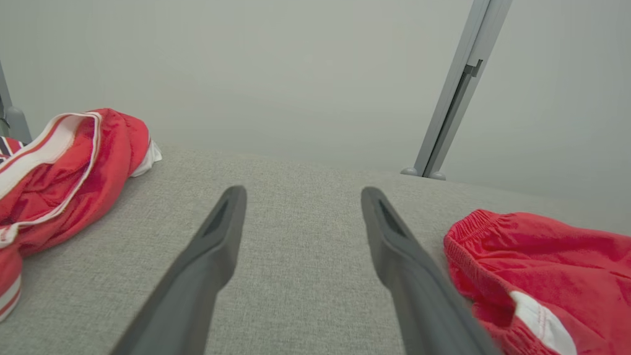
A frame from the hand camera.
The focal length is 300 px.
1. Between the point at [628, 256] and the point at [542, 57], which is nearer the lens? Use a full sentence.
Checking the point at [542, 57] against the point at [628, 256], the one with less depth is the point at [628, 256].
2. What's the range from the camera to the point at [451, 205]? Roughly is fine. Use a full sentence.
Seen from the camera, the point at [451, 205] lies at a depth of 36 cm.
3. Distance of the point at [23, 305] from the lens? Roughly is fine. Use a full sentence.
In camera coordinates, the point at [23, 305] has a depth of 18 cm.
